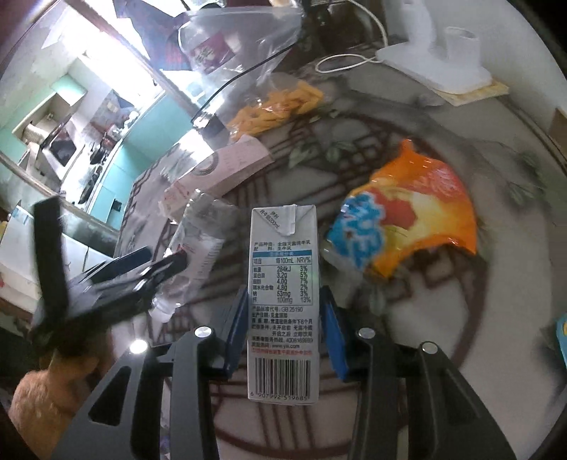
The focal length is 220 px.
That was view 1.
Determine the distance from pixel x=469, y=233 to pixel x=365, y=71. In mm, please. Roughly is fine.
340
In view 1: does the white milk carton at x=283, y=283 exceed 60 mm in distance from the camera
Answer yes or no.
yes
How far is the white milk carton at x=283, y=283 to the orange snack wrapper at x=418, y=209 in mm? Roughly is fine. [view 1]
90
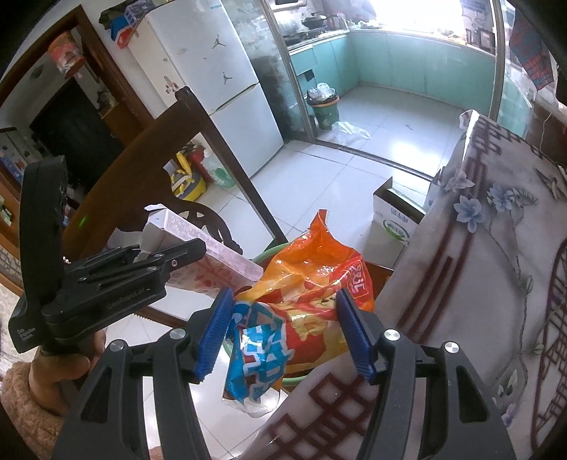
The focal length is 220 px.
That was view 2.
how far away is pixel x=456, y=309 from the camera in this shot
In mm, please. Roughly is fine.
181
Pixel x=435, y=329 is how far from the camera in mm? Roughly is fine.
181
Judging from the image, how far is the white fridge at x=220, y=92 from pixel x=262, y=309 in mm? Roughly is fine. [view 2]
1401
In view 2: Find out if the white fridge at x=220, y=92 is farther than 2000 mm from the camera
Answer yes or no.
no
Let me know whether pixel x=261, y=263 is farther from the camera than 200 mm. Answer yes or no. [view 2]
yes
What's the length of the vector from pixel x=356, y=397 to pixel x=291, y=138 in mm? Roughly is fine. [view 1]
300
